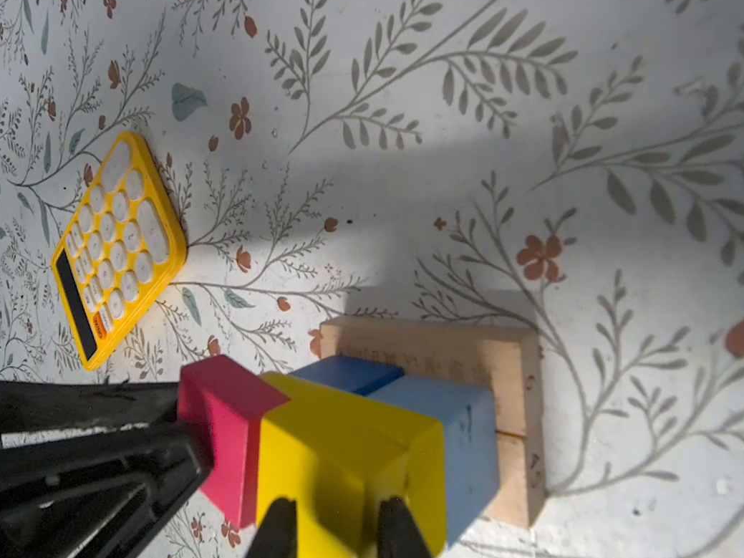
1. What forward distance along the gripper's axis separates the fingertips from the yellow cube located at (329, 454)?
0.8 centimetres
2. Please find the distance between the light-blue cube located at (463, 447) and the gripper's fingertips.
4.2 centimetres
3. Does the hand's line of travel pass the yellow cube located at (329, 454) at a distance of 2 centimetres or less?
yes
